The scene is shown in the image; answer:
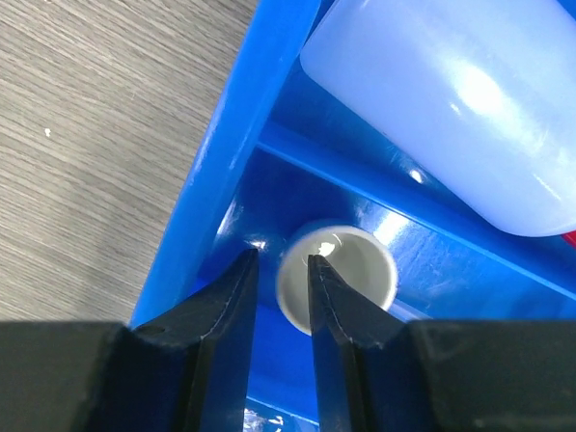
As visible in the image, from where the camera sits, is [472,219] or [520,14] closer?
[520,14]

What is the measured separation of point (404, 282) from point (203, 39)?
14.0 cm

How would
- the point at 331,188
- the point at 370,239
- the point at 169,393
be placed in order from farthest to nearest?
the point at 331,188 > the point at 370,239 > the point at 169,393

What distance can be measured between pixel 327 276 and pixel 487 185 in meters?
0.058

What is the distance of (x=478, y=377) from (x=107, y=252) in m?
0.184

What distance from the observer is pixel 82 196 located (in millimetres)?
173

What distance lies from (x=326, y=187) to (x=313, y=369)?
7.7cm

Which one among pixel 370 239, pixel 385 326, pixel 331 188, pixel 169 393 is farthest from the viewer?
pixel 331 188

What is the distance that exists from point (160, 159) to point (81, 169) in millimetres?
37

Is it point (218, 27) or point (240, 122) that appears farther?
point (218, 27)

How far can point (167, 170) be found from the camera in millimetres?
169

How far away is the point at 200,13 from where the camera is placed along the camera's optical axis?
146 mm

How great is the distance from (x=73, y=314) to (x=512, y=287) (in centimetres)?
22.3

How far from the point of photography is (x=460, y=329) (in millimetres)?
34

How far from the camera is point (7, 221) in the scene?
178 millimetres

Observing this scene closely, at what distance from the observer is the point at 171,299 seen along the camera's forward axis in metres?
0.101

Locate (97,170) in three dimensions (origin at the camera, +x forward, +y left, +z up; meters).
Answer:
(0.169, 0.085, 0.021)

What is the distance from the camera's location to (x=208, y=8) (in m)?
0.146

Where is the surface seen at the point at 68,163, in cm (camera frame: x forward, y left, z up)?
(16.8, 9.9, 2.4)

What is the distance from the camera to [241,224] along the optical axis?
6.64 inches

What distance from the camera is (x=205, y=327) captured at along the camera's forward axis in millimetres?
73

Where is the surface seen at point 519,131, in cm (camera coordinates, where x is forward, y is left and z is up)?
(10.4, -6.4, 2.3)
